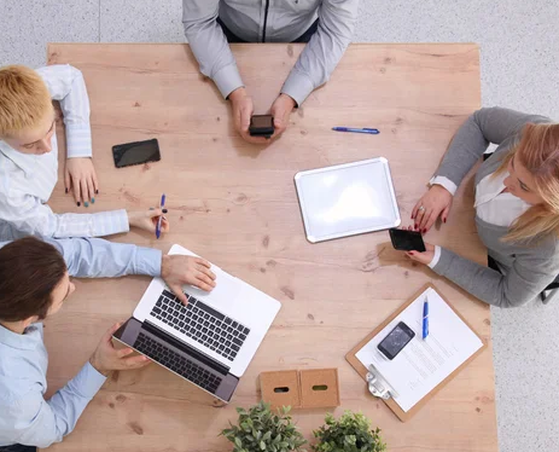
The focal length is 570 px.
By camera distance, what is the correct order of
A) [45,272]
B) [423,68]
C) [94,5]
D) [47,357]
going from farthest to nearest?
[94,5] → [423,68] → [47,357] → [45,272]

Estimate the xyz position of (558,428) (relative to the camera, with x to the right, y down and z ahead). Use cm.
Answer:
(104, 76, 216)

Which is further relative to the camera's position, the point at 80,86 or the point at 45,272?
the point at 80,86

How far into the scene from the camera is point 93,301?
143 centimetres

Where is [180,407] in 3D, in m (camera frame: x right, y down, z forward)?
(-0.24, 0.44, 1.37)

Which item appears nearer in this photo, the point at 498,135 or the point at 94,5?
the point at 498,135

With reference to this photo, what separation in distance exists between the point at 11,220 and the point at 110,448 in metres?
0.61

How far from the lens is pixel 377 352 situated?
1442mm

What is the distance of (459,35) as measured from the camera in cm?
252

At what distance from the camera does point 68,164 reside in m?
1.49

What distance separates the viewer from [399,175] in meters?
1.57

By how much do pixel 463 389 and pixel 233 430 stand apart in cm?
58

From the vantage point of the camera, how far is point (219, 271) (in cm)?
147

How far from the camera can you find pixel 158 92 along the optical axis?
62.1 inches

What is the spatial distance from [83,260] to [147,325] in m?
0.23

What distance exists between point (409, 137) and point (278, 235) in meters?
0.46

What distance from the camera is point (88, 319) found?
1.41 metres

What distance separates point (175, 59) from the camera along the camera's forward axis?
5.27ft

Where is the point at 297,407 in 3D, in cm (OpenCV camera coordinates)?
(4, 44, 139)

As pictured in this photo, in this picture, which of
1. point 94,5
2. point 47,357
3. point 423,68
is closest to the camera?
point 47,357

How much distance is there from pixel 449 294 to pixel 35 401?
3.43 feet

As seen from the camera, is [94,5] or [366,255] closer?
[366,255]

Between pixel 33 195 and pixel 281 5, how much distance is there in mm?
896
